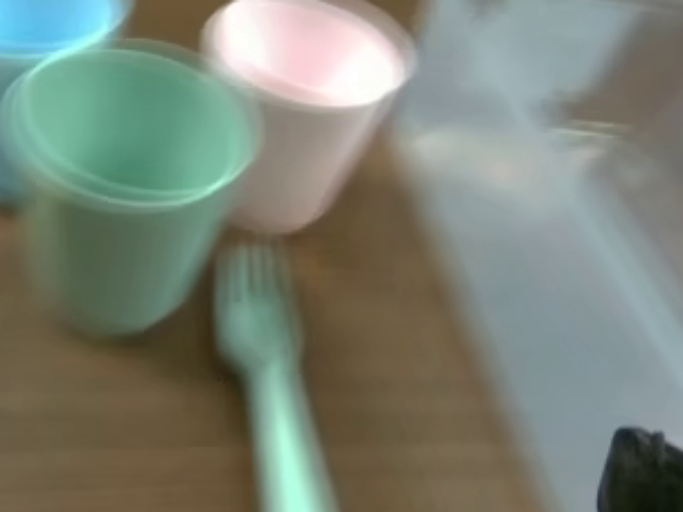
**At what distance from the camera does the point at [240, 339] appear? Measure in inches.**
10.9 inches.

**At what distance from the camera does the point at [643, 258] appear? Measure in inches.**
15.3 inches.

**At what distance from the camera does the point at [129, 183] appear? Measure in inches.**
11.1 inches.

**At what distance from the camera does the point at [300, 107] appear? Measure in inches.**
10.0 inches.

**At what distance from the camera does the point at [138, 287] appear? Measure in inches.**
9.4 inches.

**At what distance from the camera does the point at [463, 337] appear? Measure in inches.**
12.6 inches.

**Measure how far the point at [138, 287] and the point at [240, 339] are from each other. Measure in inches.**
2.0 inches.

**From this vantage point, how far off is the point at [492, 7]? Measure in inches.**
14.5 inches.

